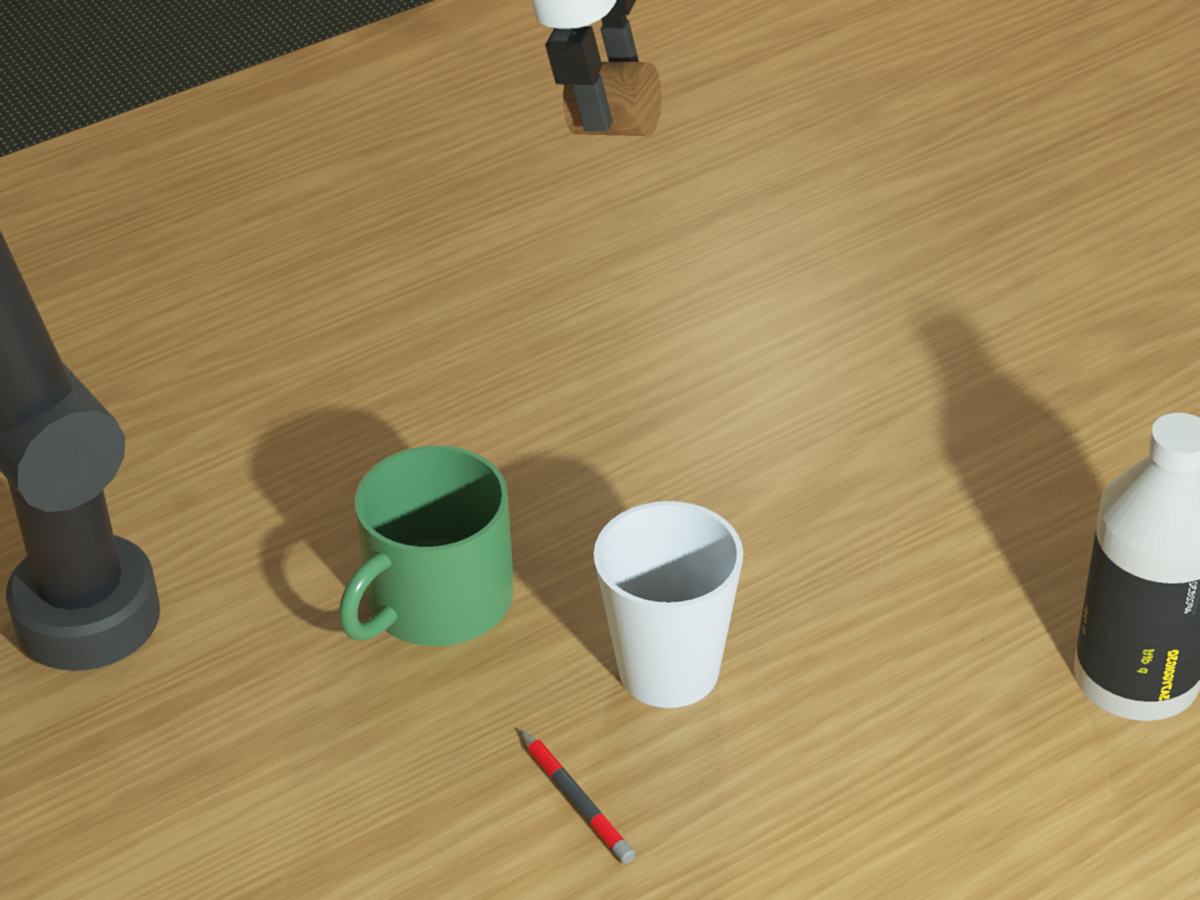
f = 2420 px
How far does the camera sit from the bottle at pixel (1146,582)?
1.23 metres
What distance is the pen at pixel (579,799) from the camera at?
1.25 metres
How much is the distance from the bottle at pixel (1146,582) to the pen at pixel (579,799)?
0.31 metres
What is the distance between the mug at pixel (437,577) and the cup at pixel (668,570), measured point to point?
0.13 metres
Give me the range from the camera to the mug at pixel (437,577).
1.31 metres
